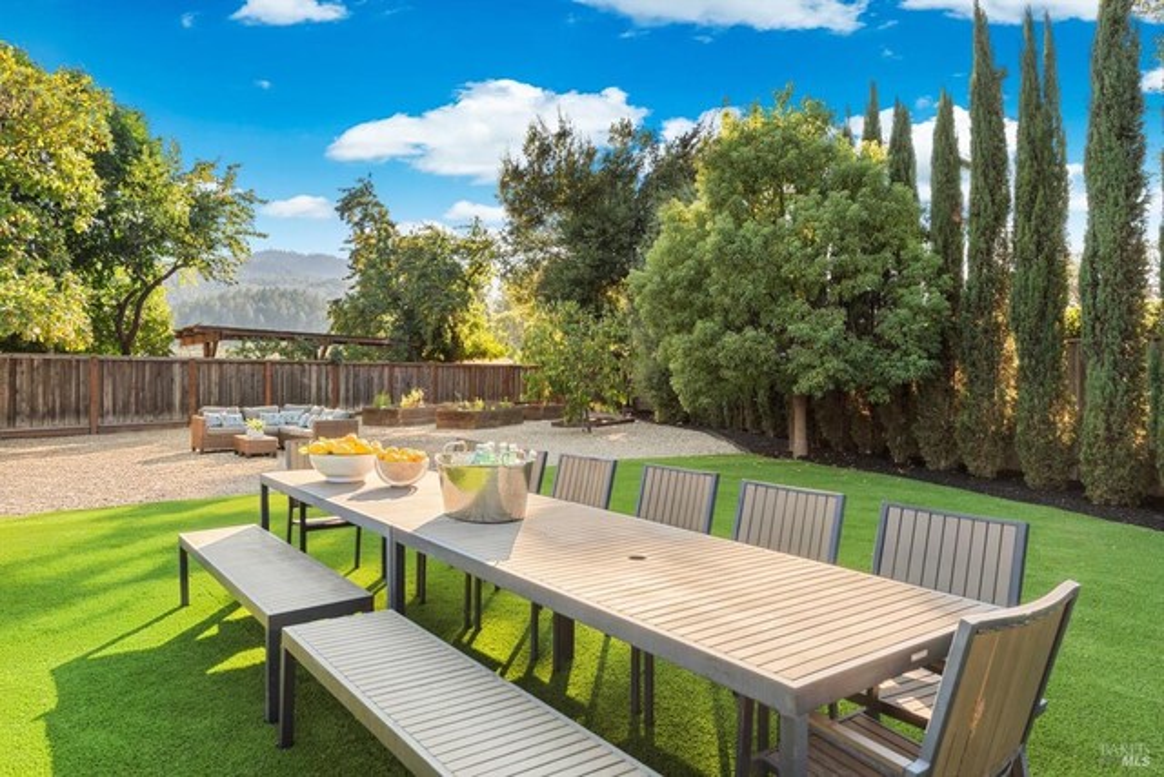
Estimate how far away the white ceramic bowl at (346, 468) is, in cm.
428.9
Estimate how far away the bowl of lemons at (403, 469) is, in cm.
410.5
